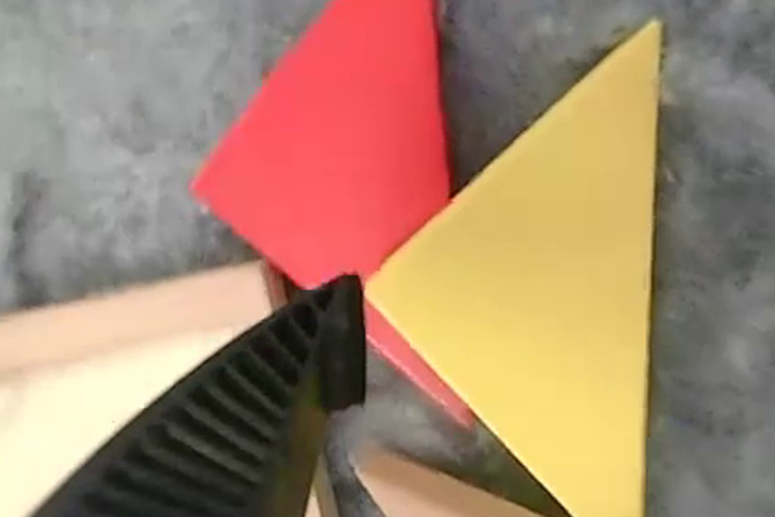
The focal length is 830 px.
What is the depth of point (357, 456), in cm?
16.3
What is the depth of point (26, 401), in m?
0.176
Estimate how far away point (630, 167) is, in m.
0.143
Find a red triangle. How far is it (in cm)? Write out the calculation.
Pixel: (329, 172)
Edges: (298, 44), (447, 165)
Apparent size = √((447 − 298)² + (165 − 44)²) = 192 px
Actual size ≈ 3.7 cm
Depth = focal length × actual size ÷ apparent size = 830 × 3.7 ÷ 192 = 16.0 cm
